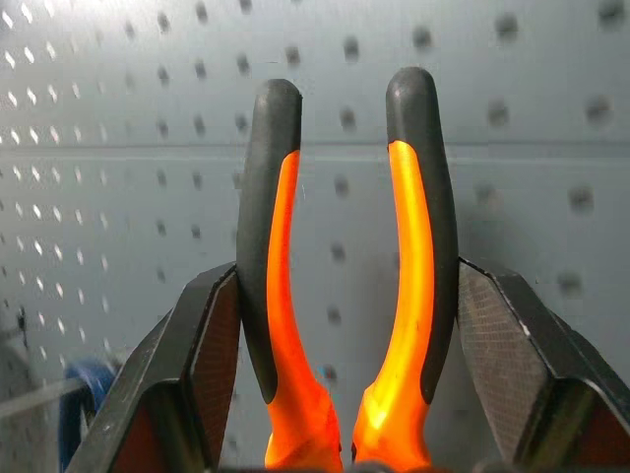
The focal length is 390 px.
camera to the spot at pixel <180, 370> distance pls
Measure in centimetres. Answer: Around 6.1 centimetres.
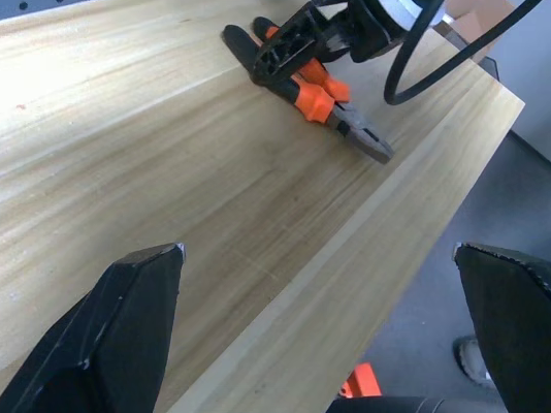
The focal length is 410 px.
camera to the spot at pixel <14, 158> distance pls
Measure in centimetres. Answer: Around 20.7 centimetres.
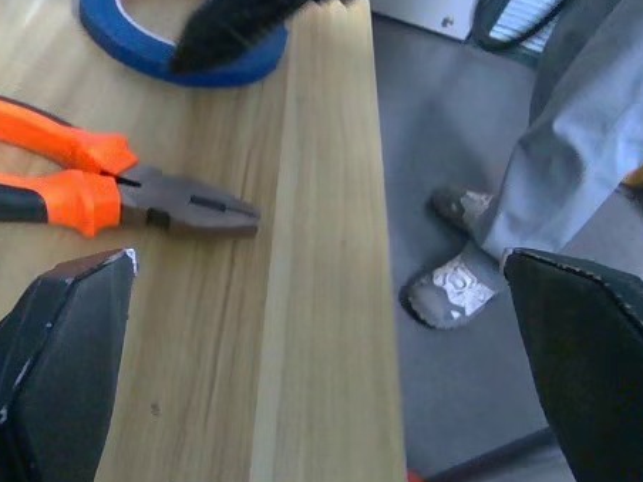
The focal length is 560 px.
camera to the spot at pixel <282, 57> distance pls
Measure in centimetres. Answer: Around 32.0 centimetres.
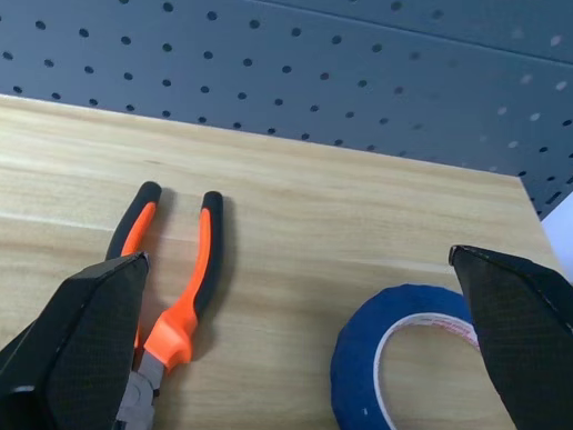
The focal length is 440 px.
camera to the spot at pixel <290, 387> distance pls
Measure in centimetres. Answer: Around 19.6 centimetres.
